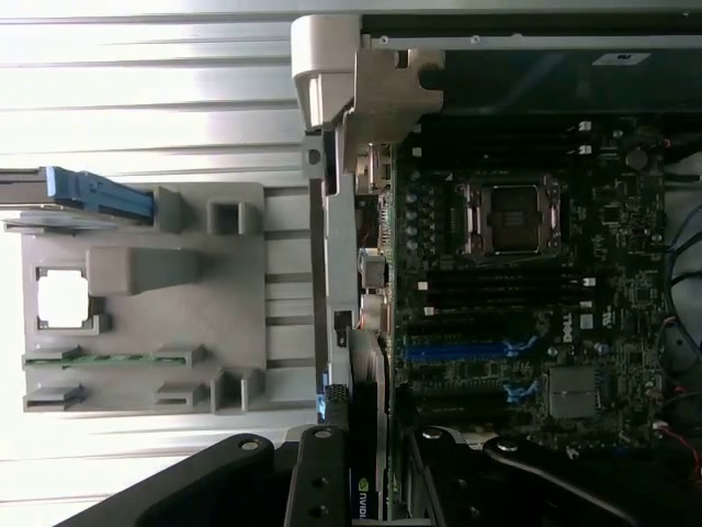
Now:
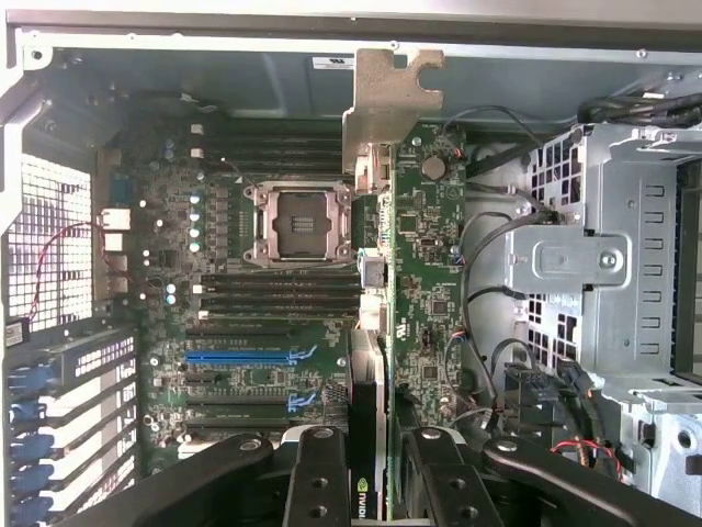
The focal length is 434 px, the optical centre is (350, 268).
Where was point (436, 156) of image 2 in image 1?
[639, 147]
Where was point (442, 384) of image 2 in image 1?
[647, 369]
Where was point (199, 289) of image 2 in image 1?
[424, 286]
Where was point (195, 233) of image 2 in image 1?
[414, 231]
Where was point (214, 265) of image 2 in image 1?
[427, 261]
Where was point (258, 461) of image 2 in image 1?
on the gripper
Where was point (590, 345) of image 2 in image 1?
out of view
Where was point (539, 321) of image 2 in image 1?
out of view
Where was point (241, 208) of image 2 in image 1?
[452, 205]
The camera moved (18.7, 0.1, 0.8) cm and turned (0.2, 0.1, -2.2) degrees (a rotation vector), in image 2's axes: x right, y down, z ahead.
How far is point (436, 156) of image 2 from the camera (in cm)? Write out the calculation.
In image 1: (639, 147)
Lens distortion: small
Corrected for the turn = (639, 147) rotated by (-0.2, -0.1, 2.2) degrees = (642, 160)
Disparity in x = 642 - 436 = 206 px
Pixels from centre = 642 - 350 = 292 px
Depth = (focal length × move right - pixels from centre × move ahead) / disparity = (434 × 18.7 - 292 × 0.8) / 206 = (8115.8 - 233.6) / 206 = 7882.2 / 206 = 38.3 cm
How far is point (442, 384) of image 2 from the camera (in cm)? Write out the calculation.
In image 1: (647, 369)
Lens distortion: small
Corrected for the turn = (647, 369) rotated by (-0.2, -0.1, 2.2) degrees = (642, 382)
Disparity in x = 642 - 442 = 200 px
Pixels from centre = 642 - 350 = 292 px
Depth = (focal length × move right - pixels from centre × move ahead) / disparity = (434 × 18.7 - 292 × 0.8) / 200 = (8115.8 - 233.6) / 200 = 7882.2 / 200 = 39.4 cm
